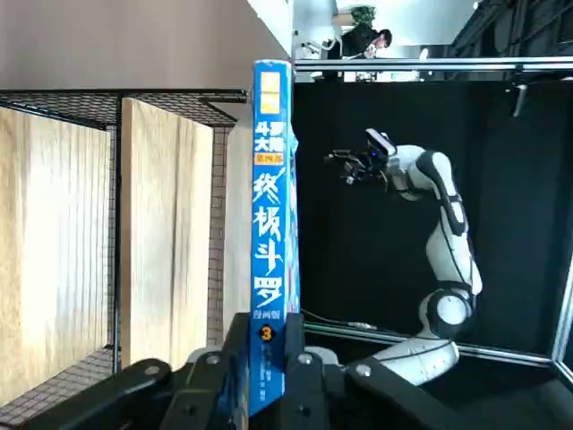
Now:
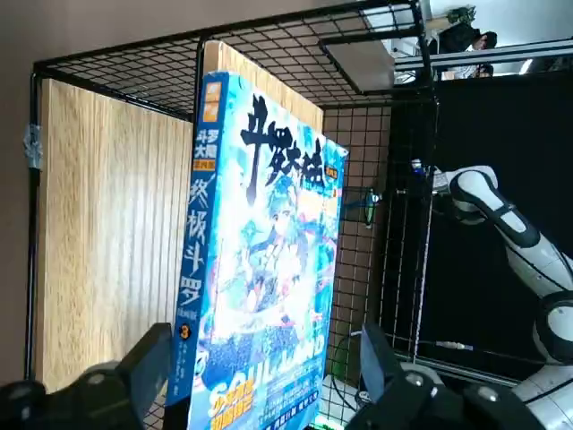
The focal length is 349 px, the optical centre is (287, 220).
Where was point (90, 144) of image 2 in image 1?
[22, 154]
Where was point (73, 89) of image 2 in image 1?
[7, 110]
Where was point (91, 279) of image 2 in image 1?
[26, 262]
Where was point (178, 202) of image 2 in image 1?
[97, 197]
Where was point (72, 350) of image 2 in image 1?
[11, 318]
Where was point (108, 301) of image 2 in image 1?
[40, 279]
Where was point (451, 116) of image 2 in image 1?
[349, 114]
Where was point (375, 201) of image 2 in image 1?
hidden
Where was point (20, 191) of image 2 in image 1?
out of view
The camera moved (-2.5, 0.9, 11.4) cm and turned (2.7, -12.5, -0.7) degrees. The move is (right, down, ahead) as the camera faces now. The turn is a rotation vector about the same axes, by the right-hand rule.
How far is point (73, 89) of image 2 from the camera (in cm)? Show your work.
In image 1: (7, 110)
Lens distortion: small
Without the rotation = (7, 110) rotated by (-2.7, 12.5, 0.7) degrees = (118, 138)
Disparity in y = 138 − 89 = 49 px
Pixels from centre = 138 − 220 = -82 px
Depth = (focal length × move down − pixels from centre × move ahead) / disparity = (349 × 0.9 − (-82) × 11.4) / 49 = (314.1 − (-934.8)) / 49 = 1248.9 / 49 = 25.5 cm
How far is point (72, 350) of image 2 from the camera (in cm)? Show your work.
In image 1: (11, 318)
Lens distortion: small
Without the rotation = (11, 318) rotated by (-2.7, 12.5, 0.7) degrees = (114, 319)
Disparity in x = 114 − 72 = 42 px
Pixels from centre = 114 − 287 = -173 px
Depth = (focal length × move right − pixels from centre × move ahead) / disparity = (349 × (-2.5) − (-173) × 11.4) / 42 = (-872.5 − (-1972.2)) / 42 = 1099.7 / 42 = 26.2 cm
